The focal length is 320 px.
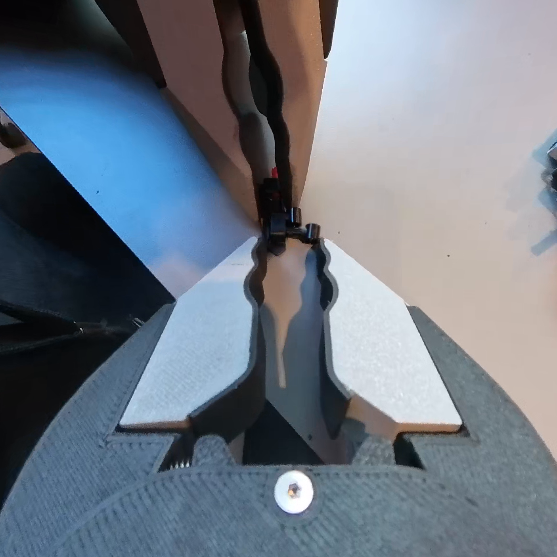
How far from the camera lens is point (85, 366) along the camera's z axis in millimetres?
135

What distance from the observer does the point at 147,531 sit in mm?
47

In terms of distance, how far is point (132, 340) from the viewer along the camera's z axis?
0.084 m

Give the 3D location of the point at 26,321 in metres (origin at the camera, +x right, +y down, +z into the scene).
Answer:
(-0.093, 0.016, 0.123)

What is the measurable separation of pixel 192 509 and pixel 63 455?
0.029 metres

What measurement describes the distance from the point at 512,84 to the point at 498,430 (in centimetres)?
20.6

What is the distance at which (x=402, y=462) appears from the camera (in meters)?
0.063

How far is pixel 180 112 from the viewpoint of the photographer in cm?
12.1

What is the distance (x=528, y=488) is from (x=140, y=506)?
63mm

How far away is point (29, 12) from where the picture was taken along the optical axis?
0.203m

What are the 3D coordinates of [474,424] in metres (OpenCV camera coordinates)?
(0.040, 0.029, 0.063)

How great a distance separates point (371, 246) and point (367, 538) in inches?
4.95

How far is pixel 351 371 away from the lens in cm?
7.4

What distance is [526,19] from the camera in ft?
0.622

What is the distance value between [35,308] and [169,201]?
74 millimetres

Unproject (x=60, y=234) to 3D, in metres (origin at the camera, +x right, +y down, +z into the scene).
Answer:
(-0.143, -0.030, 0.217)

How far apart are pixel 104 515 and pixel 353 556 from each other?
0.036 metres

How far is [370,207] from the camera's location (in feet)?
0.524
